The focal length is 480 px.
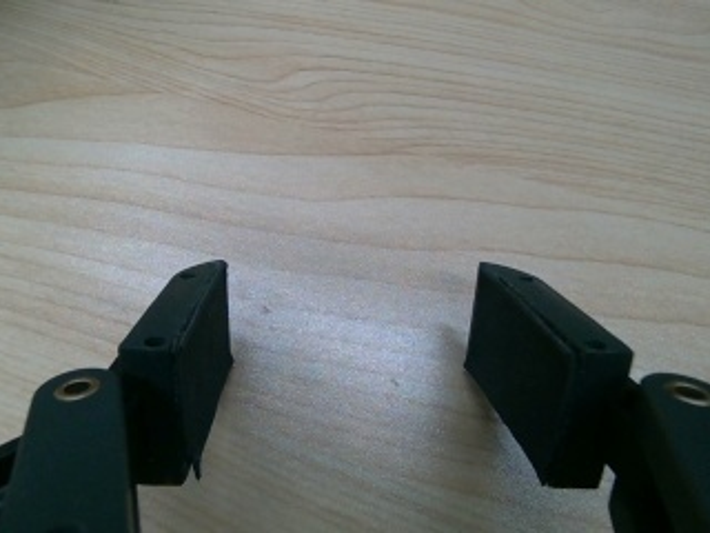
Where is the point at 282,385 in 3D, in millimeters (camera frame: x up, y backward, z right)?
(-26, -105, -16)

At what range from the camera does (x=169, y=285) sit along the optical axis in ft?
0.266

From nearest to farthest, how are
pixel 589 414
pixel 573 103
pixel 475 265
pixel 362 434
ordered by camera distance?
1. pixel 589 414
2. pixel 362 434
3. pixel 475 265
4. pixel 573 103

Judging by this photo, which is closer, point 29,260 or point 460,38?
point 29,260

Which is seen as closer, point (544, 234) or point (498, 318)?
point (498, 318)

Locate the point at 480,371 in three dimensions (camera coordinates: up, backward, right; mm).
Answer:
(-21, -100, 25)

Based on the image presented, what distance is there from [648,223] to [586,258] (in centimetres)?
2.4

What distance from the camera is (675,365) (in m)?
0.117

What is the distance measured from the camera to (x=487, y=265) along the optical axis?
9.4 cm

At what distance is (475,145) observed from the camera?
0.148 m

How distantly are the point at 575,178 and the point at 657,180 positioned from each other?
24 millimetres

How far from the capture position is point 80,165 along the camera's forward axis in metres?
0.131

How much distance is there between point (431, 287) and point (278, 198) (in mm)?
47

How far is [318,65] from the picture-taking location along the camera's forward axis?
0.529ft

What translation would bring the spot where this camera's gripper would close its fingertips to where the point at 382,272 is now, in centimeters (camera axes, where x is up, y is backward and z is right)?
(0.7, -1.0, 0.9)

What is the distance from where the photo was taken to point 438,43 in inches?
6.81

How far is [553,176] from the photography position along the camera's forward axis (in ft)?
0.474

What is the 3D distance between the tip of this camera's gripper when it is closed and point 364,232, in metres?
0.024

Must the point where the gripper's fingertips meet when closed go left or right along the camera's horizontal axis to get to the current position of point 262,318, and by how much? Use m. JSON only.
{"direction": "left", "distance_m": 0.020}

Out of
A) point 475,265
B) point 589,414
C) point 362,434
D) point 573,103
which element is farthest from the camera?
point 573,103

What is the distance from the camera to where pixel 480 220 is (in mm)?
134

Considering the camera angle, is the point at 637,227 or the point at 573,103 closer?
the point at 637,227

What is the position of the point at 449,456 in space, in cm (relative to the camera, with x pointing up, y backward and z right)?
(-3.9, -10.1, 1.9)

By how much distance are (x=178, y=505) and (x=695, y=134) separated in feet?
0.583

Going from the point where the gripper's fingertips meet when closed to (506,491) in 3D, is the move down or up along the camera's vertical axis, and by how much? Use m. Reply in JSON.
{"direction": "down", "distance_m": 0.036}

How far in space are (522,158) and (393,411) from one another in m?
0.086

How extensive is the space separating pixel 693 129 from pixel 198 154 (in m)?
0.152
